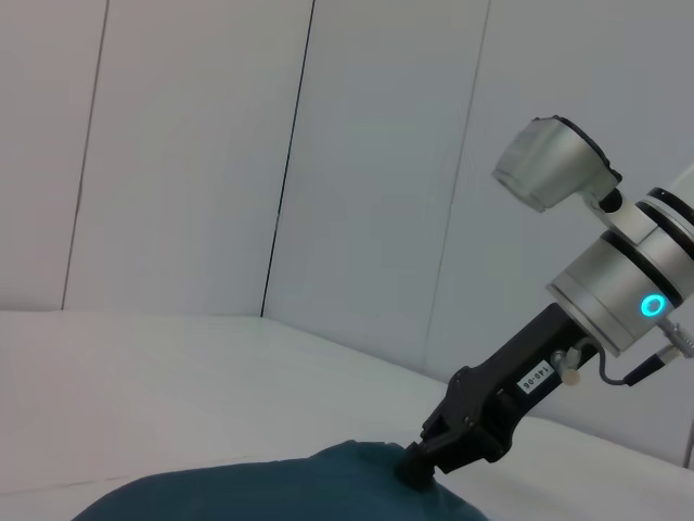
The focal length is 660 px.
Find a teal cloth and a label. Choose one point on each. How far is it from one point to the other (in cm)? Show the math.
Teal cloth: at (343, 483), depth ≈ 48.8 cm
Label: at (543, 369), depth ≈ 45.6 cm
Gap across the image ≈ 16.4 cm
Depth gap = 48.8 − 45.6 = 3.2 cm
Total distance = √(gap across the image² + depth gap²) = √(16.4² + 3.2²) = 16.7 cm
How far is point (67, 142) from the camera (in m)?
0.99
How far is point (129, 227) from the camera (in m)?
1.09
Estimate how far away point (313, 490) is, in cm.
47.2
